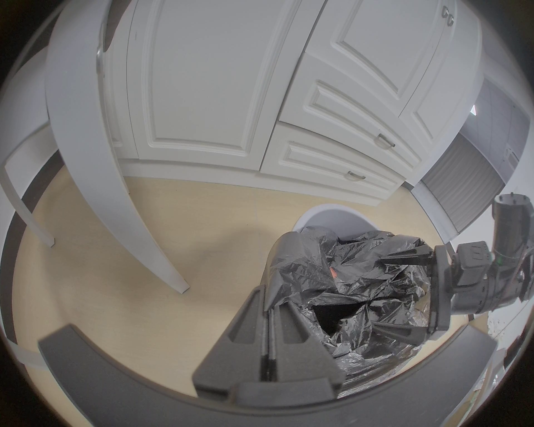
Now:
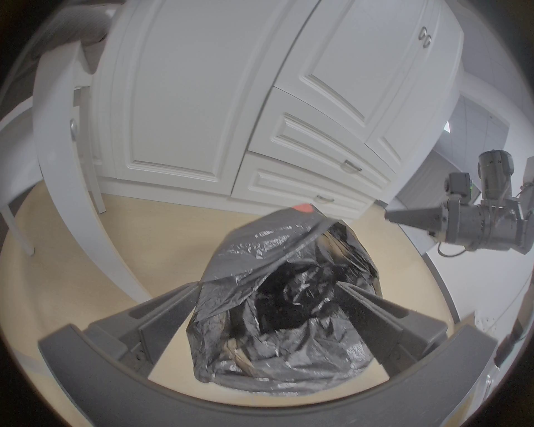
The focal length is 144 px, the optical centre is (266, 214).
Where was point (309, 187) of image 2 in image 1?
[340, 162]
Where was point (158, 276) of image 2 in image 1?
[187, 256]
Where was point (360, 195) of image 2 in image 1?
[391, 173]
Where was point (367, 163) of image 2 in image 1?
[400, 139]
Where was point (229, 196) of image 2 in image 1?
[258, 171]
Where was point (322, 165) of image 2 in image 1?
[355, 138]
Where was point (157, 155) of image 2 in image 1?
[181, 130]
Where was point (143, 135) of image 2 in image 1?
[165, 111]
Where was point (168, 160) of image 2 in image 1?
[193, 135]
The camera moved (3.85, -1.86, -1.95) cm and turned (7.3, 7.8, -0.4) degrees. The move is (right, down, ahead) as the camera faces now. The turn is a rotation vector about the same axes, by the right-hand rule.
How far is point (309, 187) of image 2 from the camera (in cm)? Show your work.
Same point in image 1: (340, 162)
Lens distortion: too large to triangulate
Depth ~ 55.2 cm
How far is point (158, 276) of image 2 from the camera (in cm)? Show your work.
Same point in image 1: (187, 256)
Lens distortion: too large to triangulate
Depth ~ 29.6 cm
